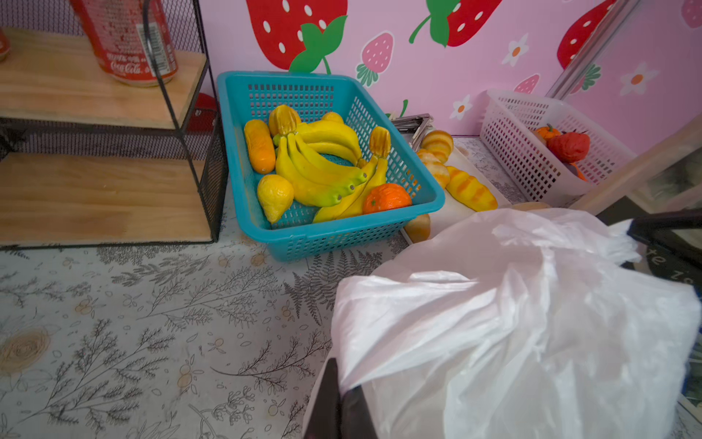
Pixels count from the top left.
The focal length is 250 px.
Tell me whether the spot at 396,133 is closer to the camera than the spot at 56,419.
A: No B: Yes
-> A
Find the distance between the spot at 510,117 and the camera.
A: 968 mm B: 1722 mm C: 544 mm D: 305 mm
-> C
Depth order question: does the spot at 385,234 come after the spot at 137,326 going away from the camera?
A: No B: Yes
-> B
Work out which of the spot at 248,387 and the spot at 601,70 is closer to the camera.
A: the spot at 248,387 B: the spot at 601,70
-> A
